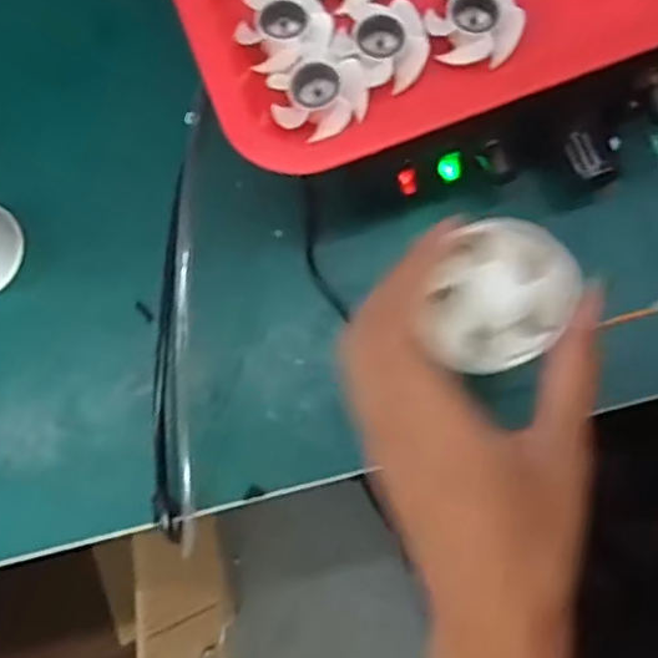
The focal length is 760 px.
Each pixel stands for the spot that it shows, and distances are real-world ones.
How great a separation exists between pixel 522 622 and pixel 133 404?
0.23 metres

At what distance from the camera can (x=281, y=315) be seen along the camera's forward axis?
405mm

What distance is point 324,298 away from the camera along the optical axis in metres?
0.40

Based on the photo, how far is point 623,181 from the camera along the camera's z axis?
0.39 m

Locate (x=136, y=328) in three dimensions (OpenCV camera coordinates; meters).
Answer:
(-0.102, -0.002, 0.409)

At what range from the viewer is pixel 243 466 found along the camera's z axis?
1.288ft

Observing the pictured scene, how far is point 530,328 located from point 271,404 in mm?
165

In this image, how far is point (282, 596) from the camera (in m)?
1.08

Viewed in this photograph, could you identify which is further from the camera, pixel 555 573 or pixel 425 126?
pixel 425 126

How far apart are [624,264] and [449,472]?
19.1 centimetres

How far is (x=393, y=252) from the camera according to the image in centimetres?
40.2

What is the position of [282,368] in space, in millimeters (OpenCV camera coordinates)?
(-24, 18, 400)

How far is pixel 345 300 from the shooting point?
1.317 feet

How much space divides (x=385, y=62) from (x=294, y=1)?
0.176 feet

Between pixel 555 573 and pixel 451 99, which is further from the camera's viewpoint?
pixel 451 99

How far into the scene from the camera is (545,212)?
1.301 ft

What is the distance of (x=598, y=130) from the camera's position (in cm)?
39.8

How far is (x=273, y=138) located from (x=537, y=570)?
0.643ft

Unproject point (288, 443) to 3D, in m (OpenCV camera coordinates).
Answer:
(-0.020, 0.056, 0.393)

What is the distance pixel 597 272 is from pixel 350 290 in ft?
0.43
